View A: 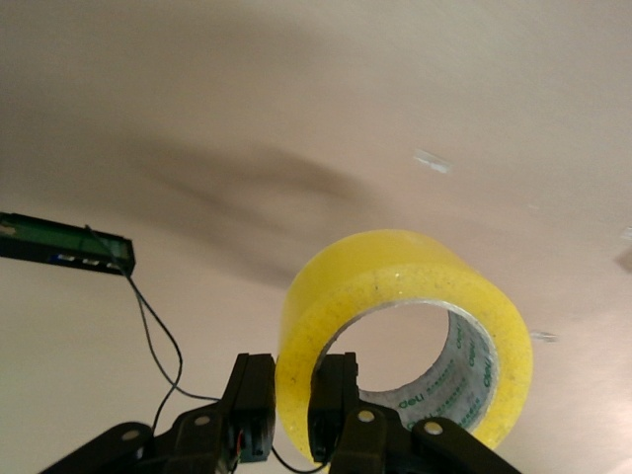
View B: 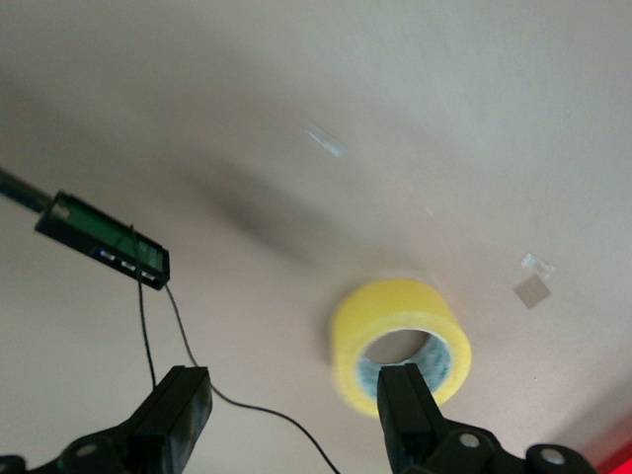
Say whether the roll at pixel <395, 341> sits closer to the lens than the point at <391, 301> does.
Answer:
Nope
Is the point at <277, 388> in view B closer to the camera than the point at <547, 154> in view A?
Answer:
Nope
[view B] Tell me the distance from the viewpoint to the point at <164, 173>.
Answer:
280 millimetres
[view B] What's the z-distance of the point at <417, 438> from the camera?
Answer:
112 millimetres
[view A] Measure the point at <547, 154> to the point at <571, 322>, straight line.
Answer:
194 millimetres
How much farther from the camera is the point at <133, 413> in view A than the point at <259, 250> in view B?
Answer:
109 millimetres
